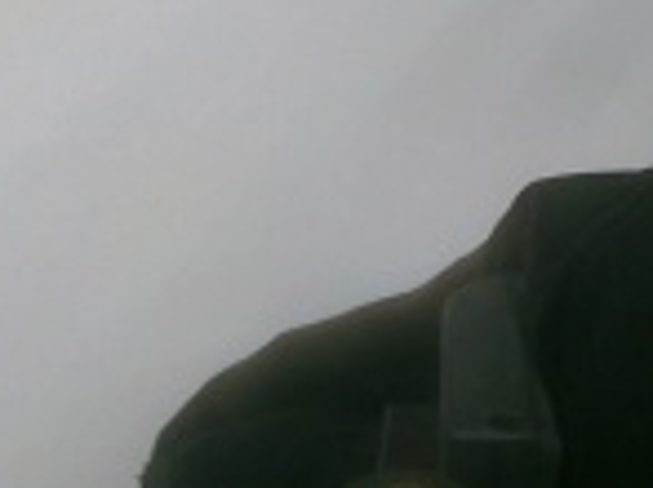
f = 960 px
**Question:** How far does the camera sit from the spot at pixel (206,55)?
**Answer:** Close to 0.367 meters.

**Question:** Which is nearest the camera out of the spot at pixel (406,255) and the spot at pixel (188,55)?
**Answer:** That would be the spot at pixel (406,255).

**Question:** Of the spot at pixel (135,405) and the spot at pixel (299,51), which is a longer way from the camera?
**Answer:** The spot at pixel (299,51) lies farther out.

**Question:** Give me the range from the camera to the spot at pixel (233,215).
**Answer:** Roughly 0.320 meters.

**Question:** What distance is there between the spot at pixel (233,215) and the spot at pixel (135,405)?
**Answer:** It comes to 0.073 meters.

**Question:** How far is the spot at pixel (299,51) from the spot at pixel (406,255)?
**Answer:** About 0.102 meters apart.

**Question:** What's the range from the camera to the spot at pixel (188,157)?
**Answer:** 0.336 meters or so.

